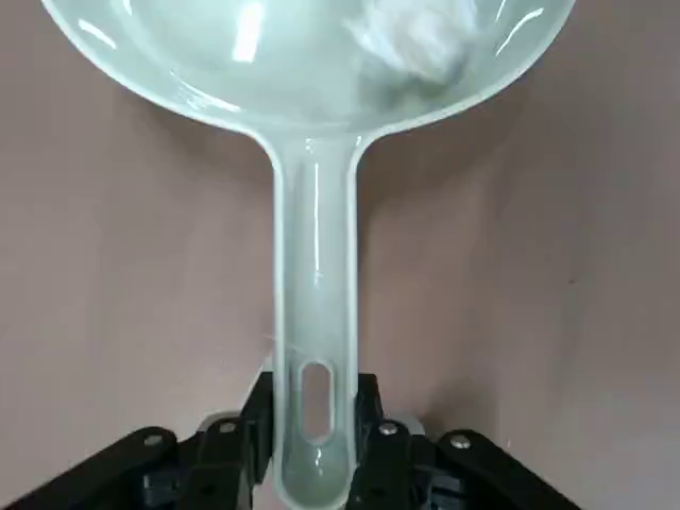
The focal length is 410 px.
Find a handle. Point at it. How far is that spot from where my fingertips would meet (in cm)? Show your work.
Where the fingertips would meet: at (320, 394), depth ≈ 15.6 cm
Handle: at (315, 169), depth ≈ 15.9 cm
Ahead = object depth - fingertip depth = 15.9 - 15.6 = 0.3 cm
Right of the fingertips ≈ -0.2 cm
Down from the fingertips ≈ -8.6 cm
Straight-line distance = sqrt(ahead^2 + right^2 + down^2) = sqrt(0.3^2 + (-0.2)^2 + (-8.6)^2) = 8.6 cm
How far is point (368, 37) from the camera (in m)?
0.198
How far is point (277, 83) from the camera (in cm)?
19.5
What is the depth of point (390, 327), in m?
0.222
